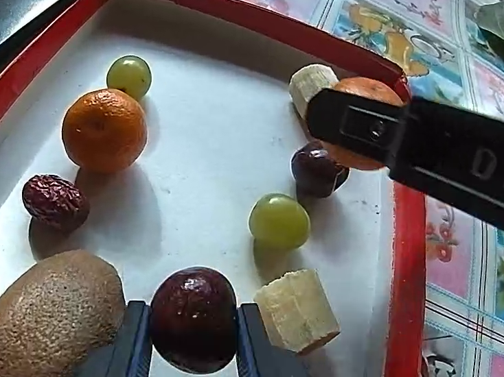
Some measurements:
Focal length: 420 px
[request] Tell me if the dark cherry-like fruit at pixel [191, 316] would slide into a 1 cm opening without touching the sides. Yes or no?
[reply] no
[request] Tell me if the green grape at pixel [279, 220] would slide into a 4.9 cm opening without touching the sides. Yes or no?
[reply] yes
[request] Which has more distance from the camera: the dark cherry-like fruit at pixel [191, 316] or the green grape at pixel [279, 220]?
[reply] the green grape
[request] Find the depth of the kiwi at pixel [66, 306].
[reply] 11.7 cm
